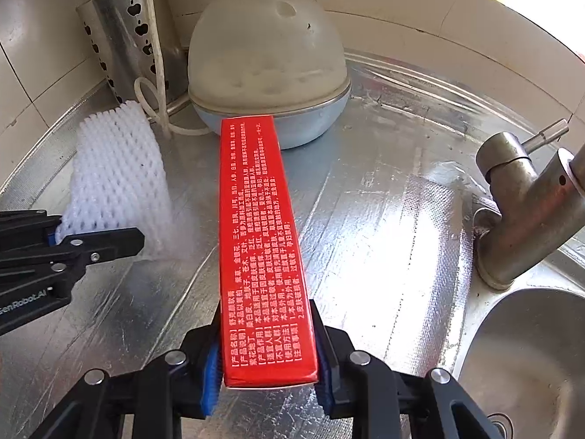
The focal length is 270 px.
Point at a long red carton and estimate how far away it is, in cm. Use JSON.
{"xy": [258, 231], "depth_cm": 10.3}
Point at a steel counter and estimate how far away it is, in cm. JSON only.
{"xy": [376, 222], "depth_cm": 17.6}
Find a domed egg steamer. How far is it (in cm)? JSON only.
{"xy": [267, 64], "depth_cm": 15.2}
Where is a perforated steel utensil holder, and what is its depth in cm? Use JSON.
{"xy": [130, 38], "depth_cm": 18.8}
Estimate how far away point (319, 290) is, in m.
0.16
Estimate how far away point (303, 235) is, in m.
0.18
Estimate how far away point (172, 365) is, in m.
0.07
